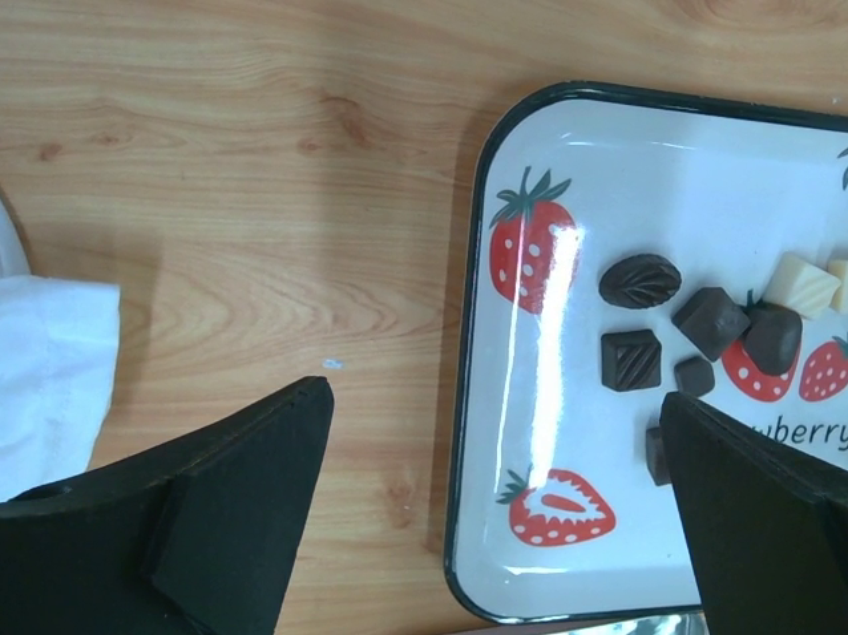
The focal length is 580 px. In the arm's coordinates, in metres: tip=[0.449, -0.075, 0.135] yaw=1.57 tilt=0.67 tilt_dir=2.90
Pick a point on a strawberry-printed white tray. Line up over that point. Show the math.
Strawberry-printed white tray: at (629, 172)
Spot straight below the gripper: (449, 307)
Gap right in the picture ≈ 0.080 m
Gap up in the picture ≈ 0.062 m
Picture right, in the arm's axes = (cos(yaw), sin(yaw)) = (cos(1.57), sin(1.57)) = (0.001, 1.000)
Picture up, in the arm's axes = (-sin(yaw), cos(yaw)) = (-1.000, 0.001)
Move = gap right × picture right + gap up × picture up = 0.080 × (0.001, 1.000) + 0.062 × (-1.000, 0.001) = (-0.062, 0.080) m
Goal = tip + move = (0.449, -0.075) + (-0.062, 0.080) = (0.387, 0.005) m
Distance to move = √((-0.062)² + 0.080²) = 0.101 m
Lined up before moving (within 0.02 m)? 0.101 ≥ 0.02, so no
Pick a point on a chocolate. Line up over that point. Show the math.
Chocolate: at (641, 282)
Spot straight below the gripper: (449, 307)
Gap right in the picture ≈ 0.085 m
Gap up in the picture ≈ 0.013 m
Picture right, in the arm's axes = (cos(yaw), sin(yaw)) = (cos(1.57), sin(1.57)) = (0.001, 1.000)
Picture up, in the arm's axes = (-sin(yaw), cos(yaw)) = (-1.000, 0.001)
Move = gap right × picture right + gap up × picture up = 0.085 × (0.001, 1.000) + 0.013 × (-1.000, 0.001) = (-0.013, 0.085) m
Goal = tip + move = (0.449, -0.075) + (-0.013, 0.085) = (0.436, 0.010) m
Distance to move = √((-0.013)² + 0.085²) = 0.086 m
Lined up before moving (within 0.02 m)? 0.086 ≥ 0.02, so no
